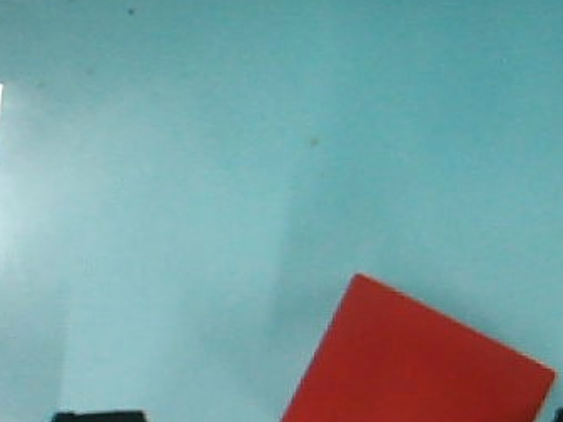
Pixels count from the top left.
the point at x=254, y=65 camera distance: 175 mm
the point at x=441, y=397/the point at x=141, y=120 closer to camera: the point at x=441, y=397
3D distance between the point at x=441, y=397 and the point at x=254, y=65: 82 mm
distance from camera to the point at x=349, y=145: 169 mm
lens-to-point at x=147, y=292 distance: 173 mm
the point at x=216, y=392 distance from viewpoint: 168 mm
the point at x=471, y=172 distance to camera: 164 mm
